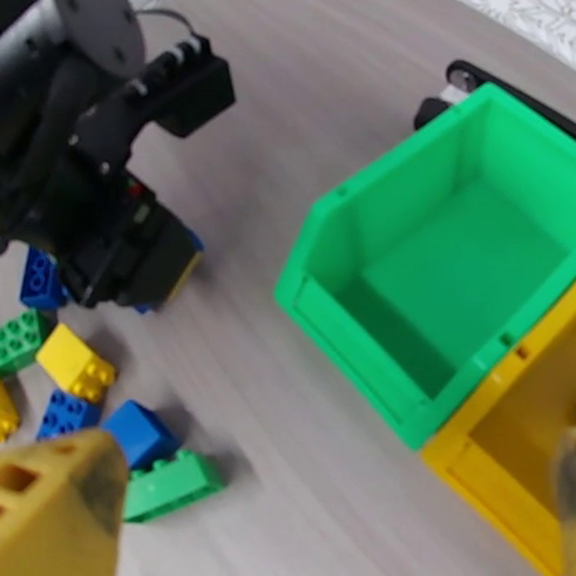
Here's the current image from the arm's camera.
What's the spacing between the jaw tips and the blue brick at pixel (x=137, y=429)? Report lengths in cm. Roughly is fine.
20 centimetres
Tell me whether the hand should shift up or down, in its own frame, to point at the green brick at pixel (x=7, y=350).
down
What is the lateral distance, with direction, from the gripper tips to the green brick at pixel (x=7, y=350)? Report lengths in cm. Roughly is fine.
25 centimetres left
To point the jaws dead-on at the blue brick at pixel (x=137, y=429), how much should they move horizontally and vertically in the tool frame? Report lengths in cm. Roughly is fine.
12 centimetres left, 13 centimetres down
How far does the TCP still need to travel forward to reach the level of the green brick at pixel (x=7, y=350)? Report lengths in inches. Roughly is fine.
6 inches
